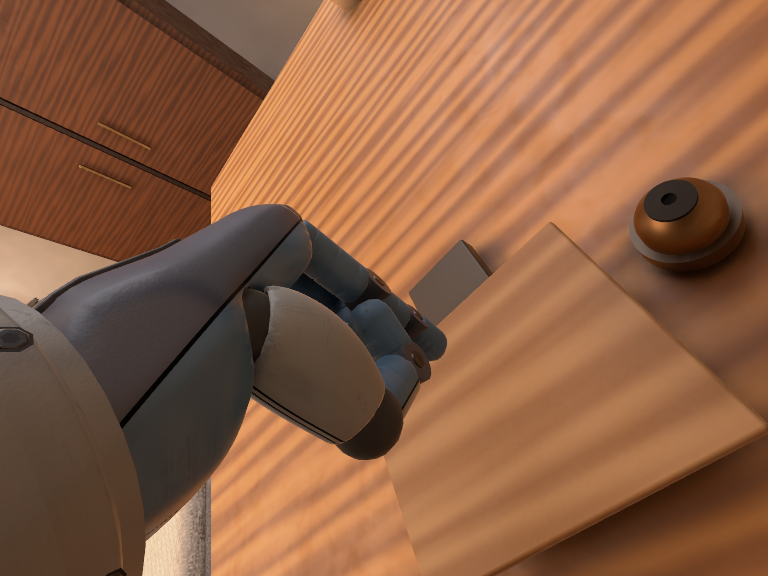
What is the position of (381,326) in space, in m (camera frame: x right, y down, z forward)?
(-0.001, 0.012, 0.121)

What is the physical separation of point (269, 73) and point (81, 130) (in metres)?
1.339

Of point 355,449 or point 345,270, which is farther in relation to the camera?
point 345,270

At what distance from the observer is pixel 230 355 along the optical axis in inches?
2.68

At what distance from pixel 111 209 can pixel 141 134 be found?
1.868 feet

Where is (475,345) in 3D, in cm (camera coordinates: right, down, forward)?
(5.0, 3.1, 21.3)

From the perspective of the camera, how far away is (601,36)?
0.903 feet

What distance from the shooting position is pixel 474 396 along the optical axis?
203 millimetres

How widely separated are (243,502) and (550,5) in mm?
552

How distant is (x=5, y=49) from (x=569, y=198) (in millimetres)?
2736

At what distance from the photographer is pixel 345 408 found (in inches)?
3.35

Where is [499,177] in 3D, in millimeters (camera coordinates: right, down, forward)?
(90, -86, 302)

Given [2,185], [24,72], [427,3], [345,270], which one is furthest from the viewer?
[2,185]

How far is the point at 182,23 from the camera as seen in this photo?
219.8cm

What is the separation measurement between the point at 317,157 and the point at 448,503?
492mm

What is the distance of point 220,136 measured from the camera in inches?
95.01

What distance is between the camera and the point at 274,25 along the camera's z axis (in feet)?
8.983

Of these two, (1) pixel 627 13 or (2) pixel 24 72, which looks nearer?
(1) pixel 627 13

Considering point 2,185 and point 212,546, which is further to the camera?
point 2,185

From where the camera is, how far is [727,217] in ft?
0.567

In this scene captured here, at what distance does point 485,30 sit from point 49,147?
2729 millimetres

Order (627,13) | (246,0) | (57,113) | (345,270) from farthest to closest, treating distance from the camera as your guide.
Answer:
(246,0) > (57,113) > (627,13) > (345,270)

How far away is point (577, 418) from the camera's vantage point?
165 millimetres
